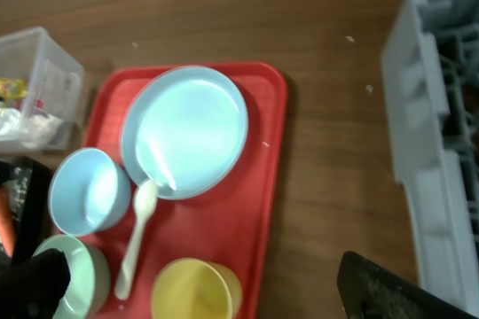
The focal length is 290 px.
To drag the blue bowl seen at 90,190 toward the centre of the photo, which way should it be pulled, left or right?
Answer:
right
A hand reaching in from which edge of the photo is more likely to knock the blue bowl seen at 90,190, right or left?
Answer:
left
